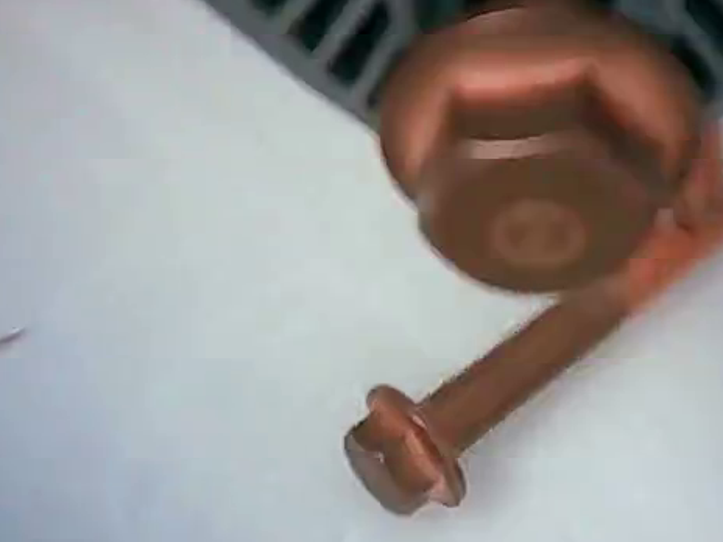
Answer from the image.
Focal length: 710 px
The spot at pixel (502, 454) appears at a camera distance of 25 centimetres.
The spot at pixel (586, 374) appears at a camera distance of 24 centimetres.
The spot at pixel (681, 340) appears at a camera distance of 23 centimetres.
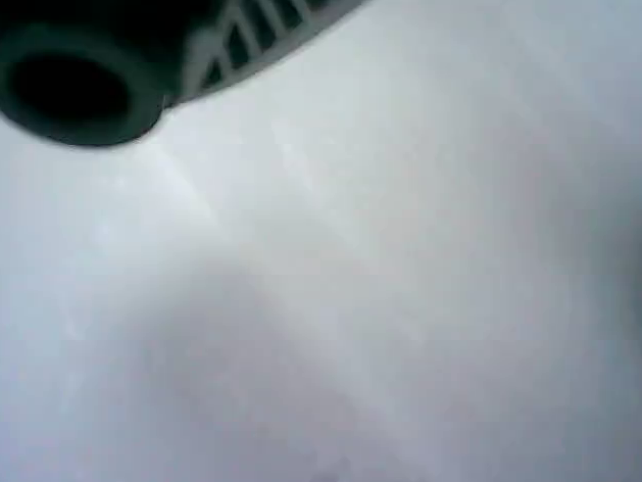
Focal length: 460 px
The spot at pixel (489, 142) appears at a camera distance of 16 centimetres.
The spot at pixel (265, 96) appears at a camera distance of 15 centimetres.
The spot at pixel (384, 20) appears at a camera distance of 14 centimetres.
